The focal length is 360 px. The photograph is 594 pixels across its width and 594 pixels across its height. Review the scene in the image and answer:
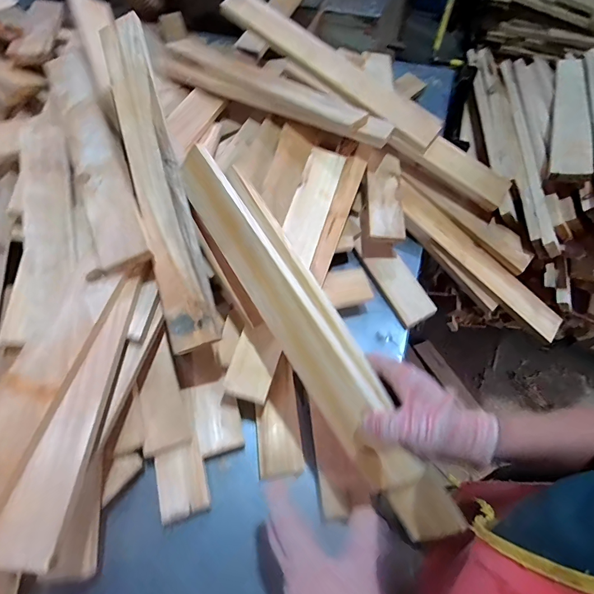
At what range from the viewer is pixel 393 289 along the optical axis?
2.311 feet

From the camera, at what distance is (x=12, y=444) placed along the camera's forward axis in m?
0.394

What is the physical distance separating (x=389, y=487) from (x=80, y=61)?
2.918 ft

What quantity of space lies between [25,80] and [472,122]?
3.320ft

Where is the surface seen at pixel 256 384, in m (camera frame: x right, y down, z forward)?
(-0.060, 0.131, 0.542)

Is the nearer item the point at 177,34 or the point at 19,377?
the point at 19,377

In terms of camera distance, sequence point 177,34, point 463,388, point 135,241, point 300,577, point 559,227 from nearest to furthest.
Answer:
1. point 300,577
2. point 135,241
3. point 559,227
4. point 177,34
5. point 463,388

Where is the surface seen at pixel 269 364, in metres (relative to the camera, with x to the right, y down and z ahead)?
(-0.042, 0.102, 0.549)

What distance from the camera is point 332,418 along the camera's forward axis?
0.436 m

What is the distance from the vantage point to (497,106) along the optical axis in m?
0.918

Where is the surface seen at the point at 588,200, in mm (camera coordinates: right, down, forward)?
(572, -189, 711)

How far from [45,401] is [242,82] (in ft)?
2.125

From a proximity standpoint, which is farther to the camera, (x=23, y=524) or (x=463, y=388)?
(x=463, y=388)

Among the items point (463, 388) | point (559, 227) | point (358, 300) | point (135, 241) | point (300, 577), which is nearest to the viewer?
point (300, 577)

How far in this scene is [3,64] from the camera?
676mm

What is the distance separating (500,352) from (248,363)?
1.268 metres

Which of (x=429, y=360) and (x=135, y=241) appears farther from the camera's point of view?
(x=429, y=360)

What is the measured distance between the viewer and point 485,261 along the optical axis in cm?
74.9

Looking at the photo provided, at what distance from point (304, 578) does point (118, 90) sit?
2.331 feet

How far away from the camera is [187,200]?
55.1 cm

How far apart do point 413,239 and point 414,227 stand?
0.100ft

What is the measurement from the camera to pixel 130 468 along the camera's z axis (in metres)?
0.536

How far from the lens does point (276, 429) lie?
22.78 inches
